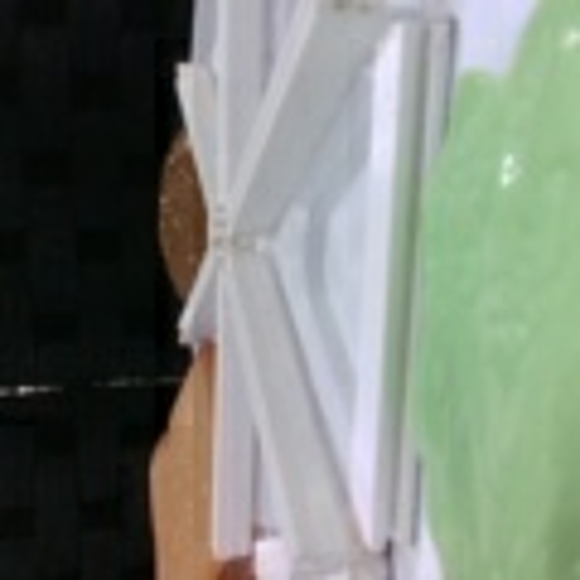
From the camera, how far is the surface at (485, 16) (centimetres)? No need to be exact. 10 centimeters.
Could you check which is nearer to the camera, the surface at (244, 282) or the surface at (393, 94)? The surface at (393, 94).
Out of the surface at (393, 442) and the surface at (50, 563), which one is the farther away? The surface at (50, 563).
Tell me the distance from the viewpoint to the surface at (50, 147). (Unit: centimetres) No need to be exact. 57 centimeters.
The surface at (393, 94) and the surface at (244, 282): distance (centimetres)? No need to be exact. 7 centimeters.
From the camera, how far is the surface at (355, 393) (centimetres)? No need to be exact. 14 centimeters.
